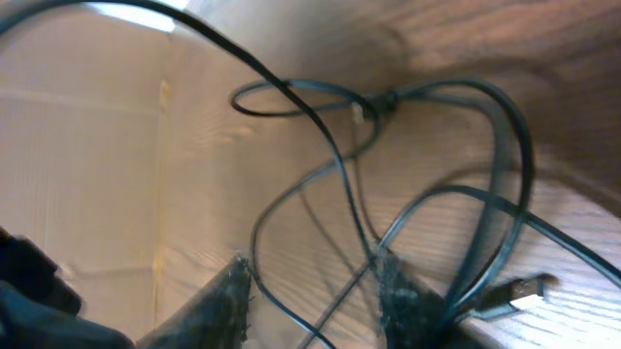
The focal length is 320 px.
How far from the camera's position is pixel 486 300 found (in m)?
0.157

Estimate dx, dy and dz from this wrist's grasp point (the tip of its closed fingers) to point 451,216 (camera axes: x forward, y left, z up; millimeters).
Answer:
(79, -80, 11)

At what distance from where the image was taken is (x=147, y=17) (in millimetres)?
786

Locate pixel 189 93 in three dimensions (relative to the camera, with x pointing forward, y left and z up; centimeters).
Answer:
(61.7, 23.2, 15.7)

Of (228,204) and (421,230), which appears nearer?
(421,230)

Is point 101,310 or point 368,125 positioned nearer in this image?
point 368,125

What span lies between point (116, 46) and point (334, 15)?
0.702m

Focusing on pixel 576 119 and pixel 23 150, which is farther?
pixel 23 150

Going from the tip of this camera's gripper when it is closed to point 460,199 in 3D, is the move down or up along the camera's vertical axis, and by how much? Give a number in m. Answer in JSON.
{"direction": "up", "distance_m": 0.021}

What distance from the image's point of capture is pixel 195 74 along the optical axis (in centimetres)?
58.5

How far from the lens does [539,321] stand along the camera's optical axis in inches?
5.49

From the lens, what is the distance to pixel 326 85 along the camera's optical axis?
269 millimetres

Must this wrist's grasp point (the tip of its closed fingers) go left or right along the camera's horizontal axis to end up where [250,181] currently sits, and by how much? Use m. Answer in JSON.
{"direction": "left", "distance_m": 0.068}

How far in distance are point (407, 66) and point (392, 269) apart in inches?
5.19

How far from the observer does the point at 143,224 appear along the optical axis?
30.20 inches

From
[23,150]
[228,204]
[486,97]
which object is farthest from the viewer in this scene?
[23,150]

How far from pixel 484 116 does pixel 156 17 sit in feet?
2.873

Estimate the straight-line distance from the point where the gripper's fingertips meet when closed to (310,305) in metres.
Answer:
0.198

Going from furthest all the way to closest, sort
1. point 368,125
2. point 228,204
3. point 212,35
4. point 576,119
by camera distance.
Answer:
point 212,35
point 228,204
point 368,125
point 576,119

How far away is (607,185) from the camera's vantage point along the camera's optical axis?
0.123m

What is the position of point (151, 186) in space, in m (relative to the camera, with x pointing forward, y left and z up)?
(0.781, 0.388, -0.033)

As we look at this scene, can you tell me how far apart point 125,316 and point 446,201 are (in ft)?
2.705

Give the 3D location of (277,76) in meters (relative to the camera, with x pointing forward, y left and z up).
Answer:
(0.339, 0.033, 0.105)

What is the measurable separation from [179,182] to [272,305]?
40.5 centimetres

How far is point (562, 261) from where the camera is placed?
0.438ft

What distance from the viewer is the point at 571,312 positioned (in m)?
0.130

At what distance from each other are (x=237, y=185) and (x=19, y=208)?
54.7 cm
